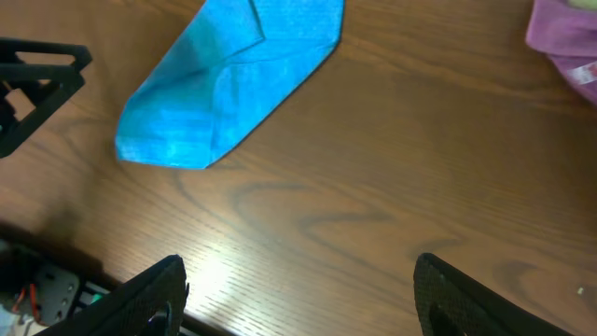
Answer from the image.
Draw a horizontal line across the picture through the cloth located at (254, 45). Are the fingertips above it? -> No.
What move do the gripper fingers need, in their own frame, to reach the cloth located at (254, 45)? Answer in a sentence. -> To bring the fingertips to the cloth located at (254, 45), the gripper must move 6.1 cm left, 5.0 cm up and 38.3 cm forward.
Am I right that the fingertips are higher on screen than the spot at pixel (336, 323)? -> Yes.
